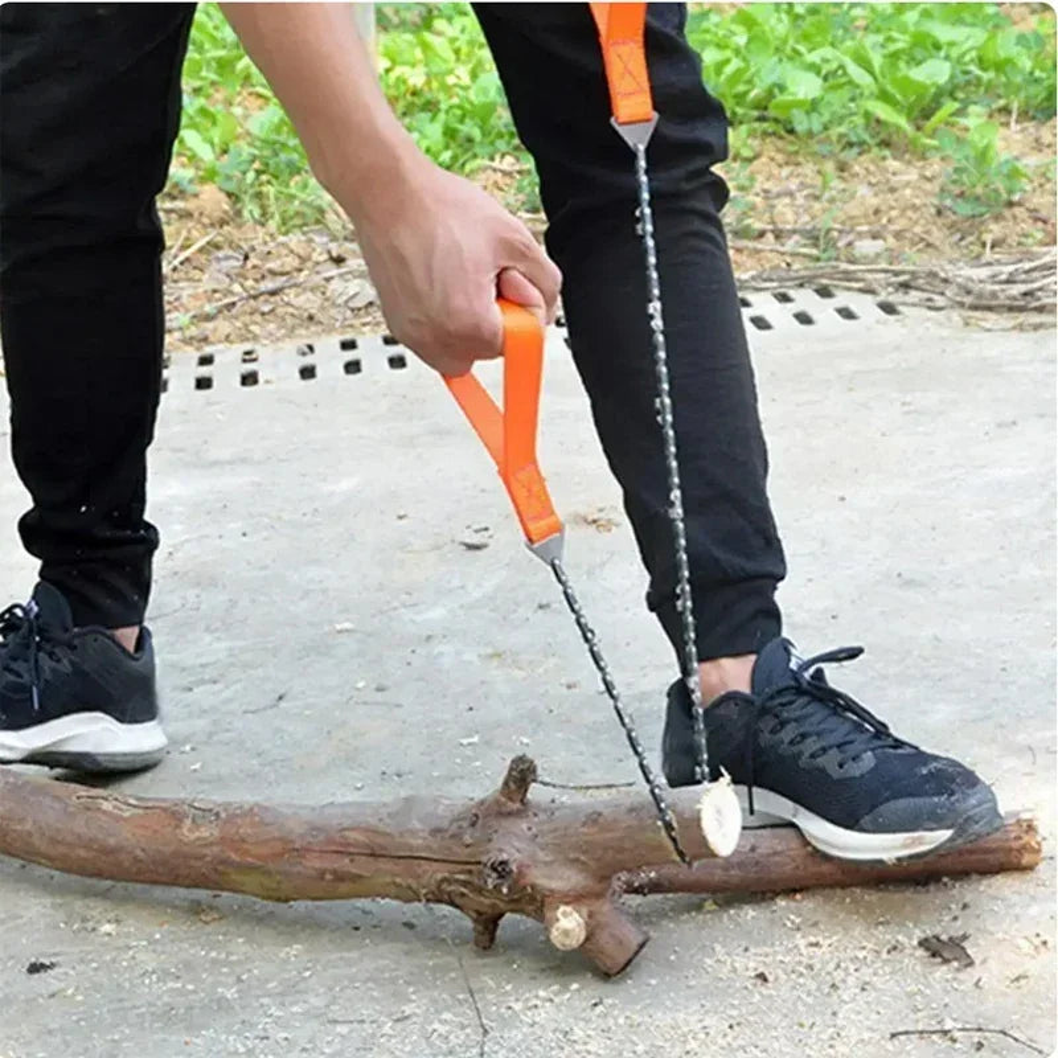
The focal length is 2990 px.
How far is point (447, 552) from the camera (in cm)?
297.4
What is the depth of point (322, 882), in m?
2.199
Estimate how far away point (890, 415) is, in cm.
328.5
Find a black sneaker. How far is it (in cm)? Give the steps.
Pixel: (827, 766)
Edge pixels: (671, 697), (988, 832)
Apparent size = √((988 − 671)² + (832 − 697)²) = 345 px
Physical size ≈ 25.6 cm
Distance from the camera = focal length × physical size ÷ apparent size = 2990 × 25.6 ÷ 345 = 221.9 cm
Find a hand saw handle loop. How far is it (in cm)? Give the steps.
Pixel: (513, 421)
Edge pixels: (500, 299), (532, 545)
Apparent size = √((532 − 500)² + (545 − 299)²) = 248 px
Physical size ≈ 16.7 cm
Distance from the camera = focal length × physical size ÷ apparent size = 2990 × 16.7 ÷ 248 = 201.3 cm
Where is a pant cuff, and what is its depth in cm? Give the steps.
Pixel: (725, 619)
Edge pixels: (663, 627), (778, 611)
Apparent size = √((778 − 663)² + (627 − 611)²) = 116 px
Physical size ≈ 8.9 cm
Distance from the camera = focal length × physical size ÷ apparent size = 2990 × 8.9 ÷ 116 = 229.4 cm
